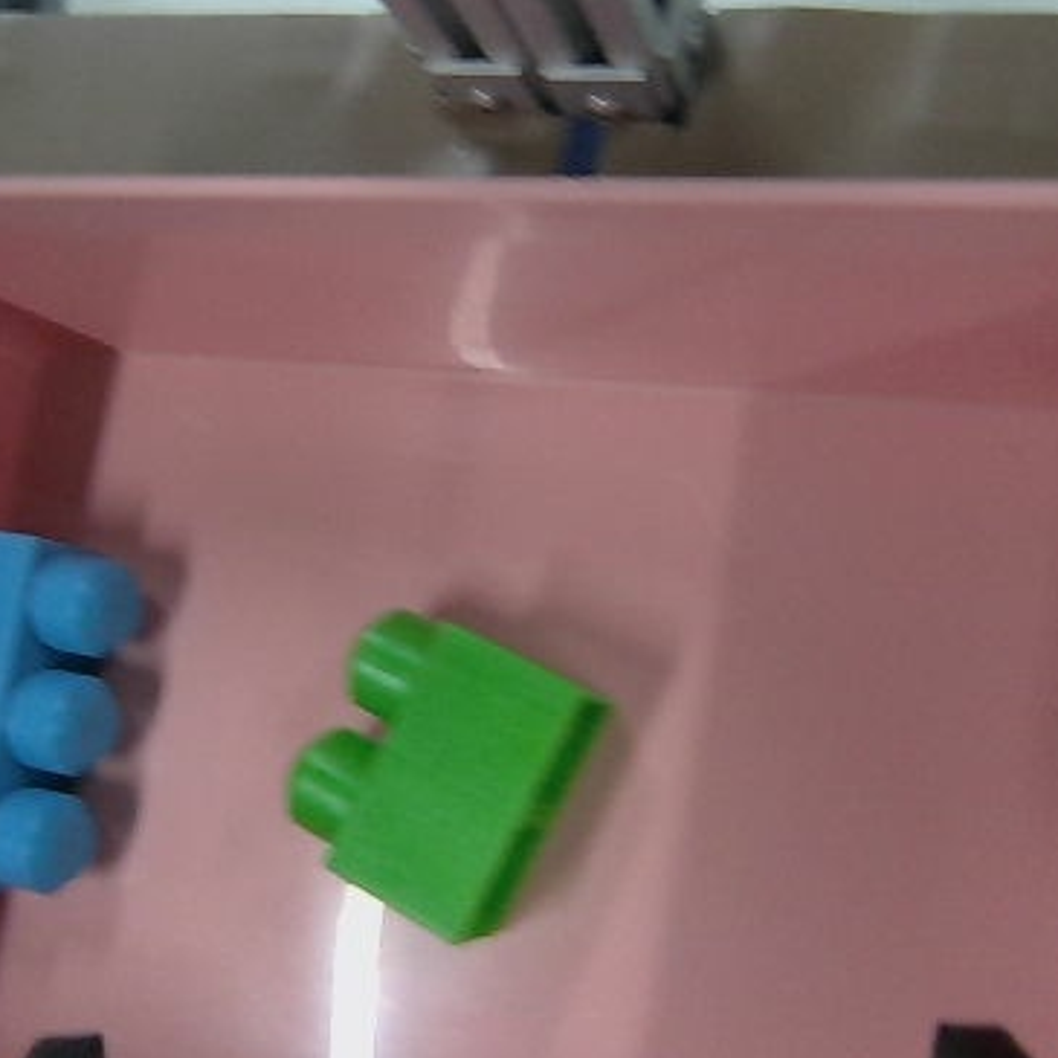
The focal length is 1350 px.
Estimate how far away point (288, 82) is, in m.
0.387
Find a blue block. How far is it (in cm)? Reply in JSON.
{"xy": [4, 720], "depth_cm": 35.4}
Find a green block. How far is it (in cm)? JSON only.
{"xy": [447, 769], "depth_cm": 30.2}
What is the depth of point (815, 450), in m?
0.314
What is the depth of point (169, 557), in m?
0.377
